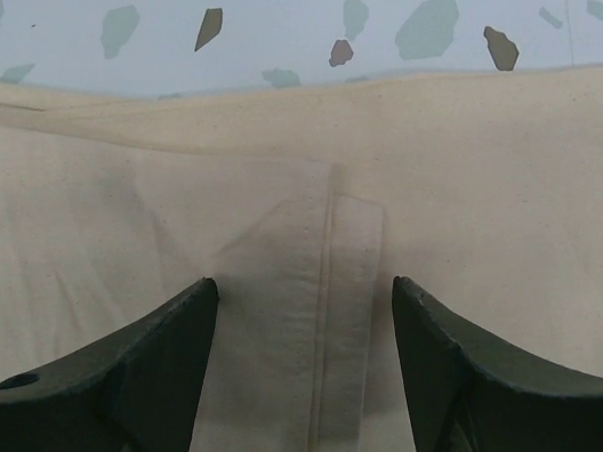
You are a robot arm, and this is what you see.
**Question:** From this vantage point, how far off is the surface at [110, 272] in cm? Leave out the unit.
**Answer:** 17

**Question:** What's the camera's distance to the surface at [53, 345] in cm? Leave out the unit.
**Answer:** 17

**Question:** Depth to the surface at [507, 235], please. Measure in cm. Leave out the unit.
**Answer:** 17

**Question:** Estimate the true distance between the surface at [428, 245] and the surface at [507, 235]. Measure in cm. Leave out the unit.
**Answer:** 3

**Question:** Give me the depth of the surface at [225, 145]. Measure in cm. Leave out the unit.
**Answer:** 17

